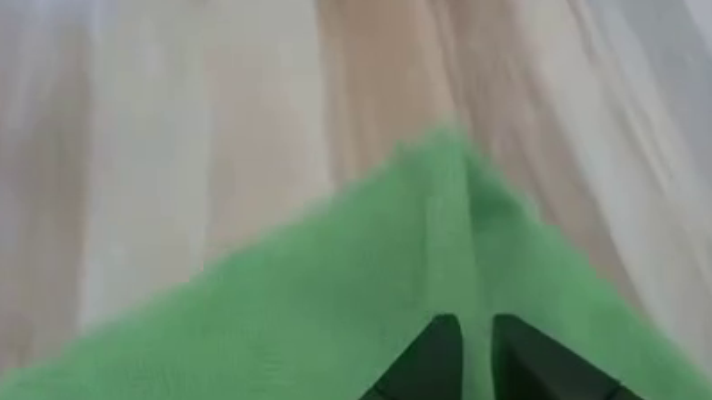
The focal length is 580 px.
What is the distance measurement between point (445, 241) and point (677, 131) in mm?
79

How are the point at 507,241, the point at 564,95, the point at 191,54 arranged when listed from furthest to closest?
1. the point at 191,54
2. the point at 564,95
3. the point at 507,241

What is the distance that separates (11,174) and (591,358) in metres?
0.210

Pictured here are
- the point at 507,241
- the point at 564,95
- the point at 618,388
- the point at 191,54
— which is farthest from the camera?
the point at 191,54

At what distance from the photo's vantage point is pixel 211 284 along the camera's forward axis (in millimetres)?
181

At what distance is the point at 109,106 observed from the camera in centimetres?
23.2

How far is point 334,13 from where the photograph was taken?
0.228m

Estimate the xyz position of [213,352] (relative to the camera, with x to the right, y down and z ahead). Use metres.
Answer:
(-0.040, 0.044, 0.169)

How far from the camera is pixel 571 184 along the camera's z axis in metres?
0.169

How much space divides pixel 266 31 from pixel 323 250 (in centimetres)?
10.0

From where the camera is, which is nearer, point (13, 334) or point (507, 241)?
point (507, 241)

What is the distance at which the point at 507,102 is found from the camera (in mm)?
189

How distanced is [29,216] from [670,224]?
0.210 m

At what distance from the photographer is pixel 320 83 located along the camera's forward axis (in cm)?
21.3

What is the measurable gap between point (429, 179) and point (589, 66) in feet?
0.220

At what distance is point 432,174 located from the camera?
181 mm

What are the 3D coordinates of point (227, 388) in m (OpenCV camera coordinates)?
(-0.035, 0.052, 0.162)

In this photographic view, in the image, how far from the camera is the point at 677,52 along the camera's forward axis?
0.183 metres

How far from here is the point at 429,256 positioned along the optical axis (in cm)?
16.7

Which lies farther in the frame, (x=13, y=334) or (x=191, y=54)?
(x=191, y=54)

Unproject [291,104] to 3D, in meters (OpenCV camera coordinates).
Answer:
(-0.022, -0.033, 0.211)

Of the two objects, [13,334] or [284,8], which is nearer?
[13,334]

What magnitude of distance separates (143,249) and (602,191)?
146mm
